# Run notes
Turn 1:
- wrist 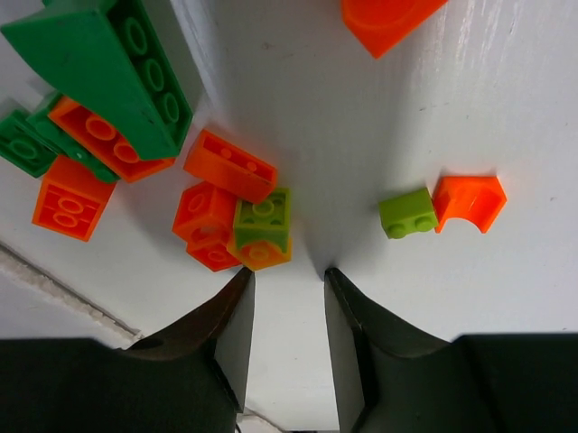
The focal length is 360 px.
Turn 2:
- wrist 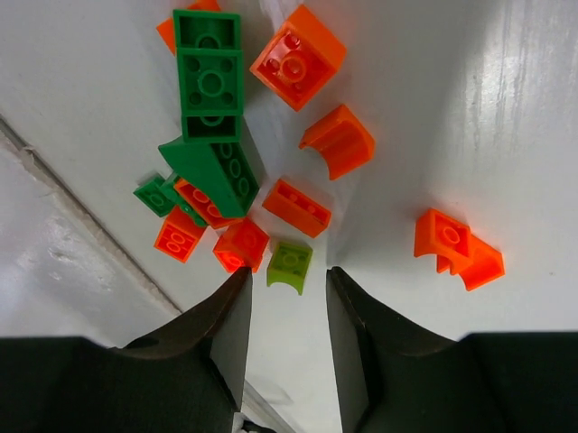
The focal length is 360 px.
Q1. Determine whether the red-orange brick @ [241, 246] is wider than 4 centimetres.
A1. no

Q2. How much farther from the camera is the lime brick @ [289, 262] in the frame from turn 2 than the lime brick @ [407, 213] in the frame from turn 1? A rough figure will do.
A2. 4 centimetres

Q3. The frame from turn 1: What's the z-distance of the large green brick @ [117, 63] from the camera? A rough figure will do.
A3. 6 centimetres

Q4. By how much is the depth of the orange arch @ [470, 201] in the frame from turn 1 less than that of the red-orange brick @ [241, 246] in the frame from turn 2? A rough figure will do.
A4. 3 centimetres

